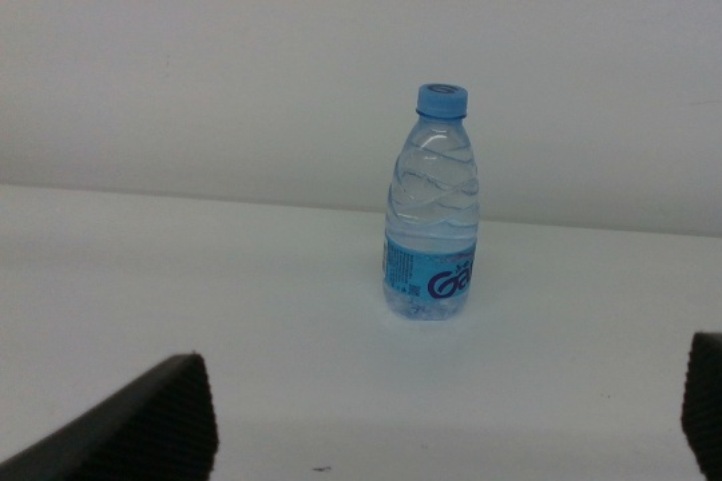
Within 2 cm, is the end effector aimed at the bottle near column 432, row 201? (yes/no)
no

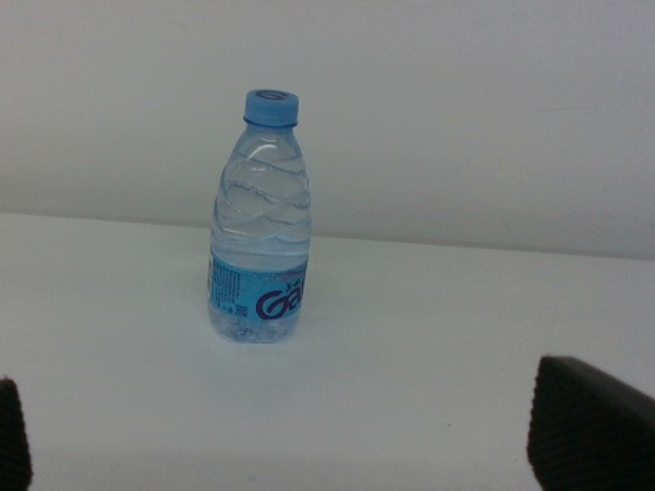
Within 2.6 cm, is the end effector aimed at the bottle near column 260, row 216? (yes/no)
no

